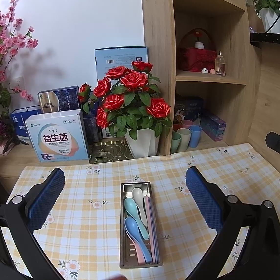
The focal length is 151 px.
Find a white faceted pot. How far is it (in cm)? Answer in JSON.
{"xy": [143, 144], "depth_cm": 60.2}
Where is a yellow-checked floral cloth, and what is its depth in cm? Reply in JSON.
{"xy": [86, 216], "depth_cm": 39.1}
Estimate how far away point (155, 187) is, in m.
0.493
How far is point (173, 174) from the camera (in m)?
0.542
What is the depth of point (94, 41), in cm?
72.7
